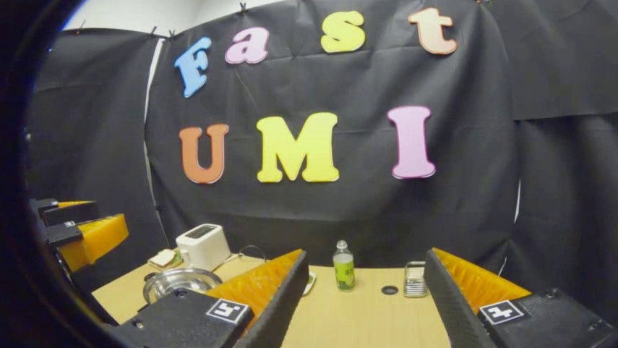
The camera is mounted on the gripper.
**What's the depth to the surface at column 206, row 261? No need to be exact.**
79 cm

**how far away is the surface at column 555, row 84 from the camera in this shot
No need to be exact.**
38 cm

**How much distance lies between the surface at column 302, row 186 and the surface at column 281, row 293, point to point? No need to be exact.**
86 cm

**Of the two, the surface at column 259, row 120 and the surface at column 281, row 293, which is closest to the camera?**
the surface at column 281, row 293

